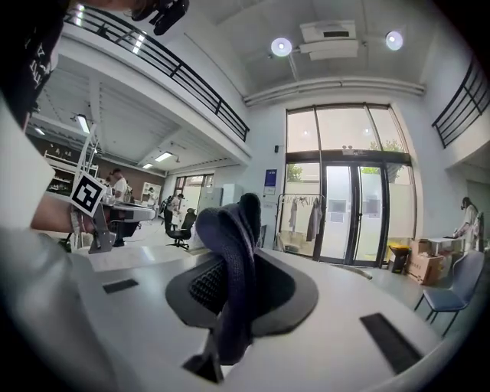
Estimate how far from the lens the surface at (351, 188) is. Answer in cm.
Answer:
204.3
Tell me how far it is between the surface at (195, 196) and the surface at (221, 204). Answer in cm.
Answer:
208.6
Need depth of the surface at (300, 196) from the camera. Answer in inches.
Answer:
92.9
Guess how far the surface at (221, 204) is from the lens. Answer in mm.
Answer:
3019
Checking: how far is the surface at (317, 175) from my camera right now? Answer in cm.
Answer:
247.8
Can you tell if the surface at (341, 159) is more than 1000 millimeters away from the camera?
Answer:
Yes.
